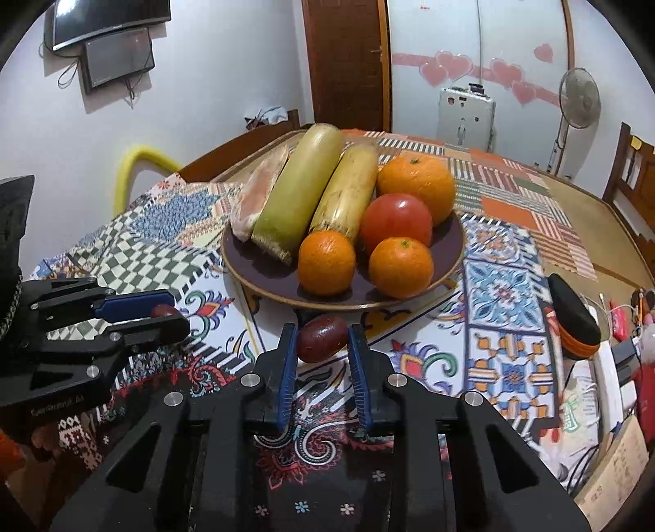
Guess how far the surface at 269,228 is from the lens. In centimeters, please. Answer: 15.9
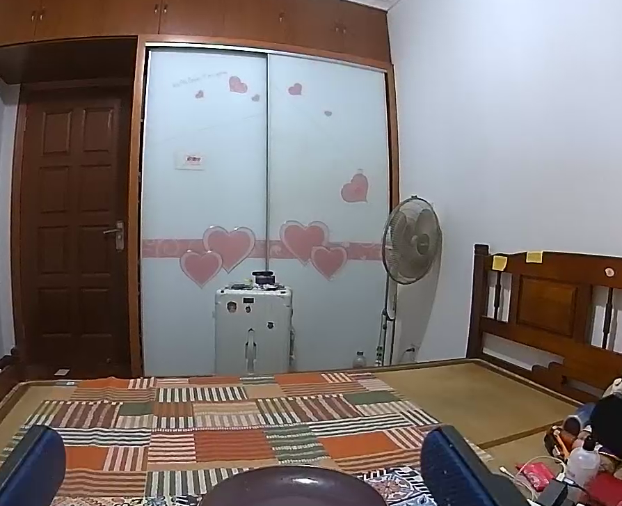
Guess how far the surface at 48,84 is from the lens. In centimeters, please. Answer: 245.6
